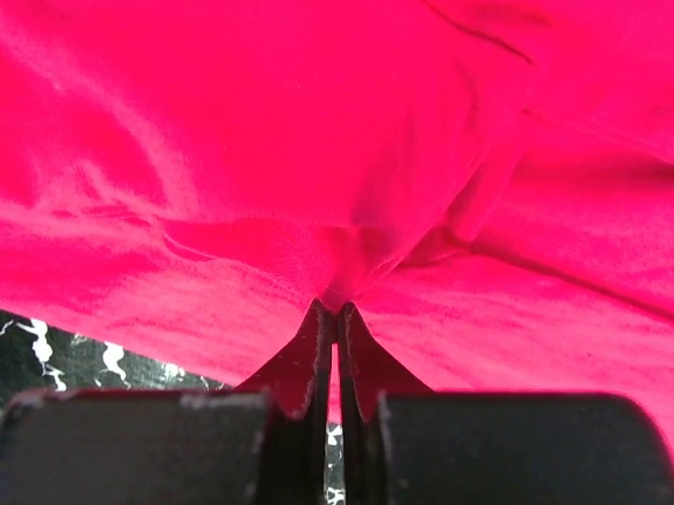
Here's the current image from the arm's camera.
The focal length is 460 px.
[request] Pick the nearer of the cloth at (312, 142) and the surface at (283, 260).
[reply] In this photo, of the cloth at (312, 142) and the surface at (283, 260), the one closer to the camera is the cloth at (312, 142).
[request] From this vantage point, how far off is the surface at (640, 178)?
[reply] From the lens, the surface at (640, 178) is about 4.6 in away.
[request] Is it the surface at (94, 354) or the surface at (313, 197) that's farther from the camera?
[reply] Between the surface at (94, 354) and the surface at (313, 197), the more distant from the lens is the surface at (94, 354).
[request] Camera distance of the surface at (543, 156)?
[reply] The surface at (543, 156) lies at roughly 4.6 in from the camera.
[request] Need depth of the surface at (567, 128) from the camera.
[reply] The surface at (567, 128) is at a depth of 4.4 in.
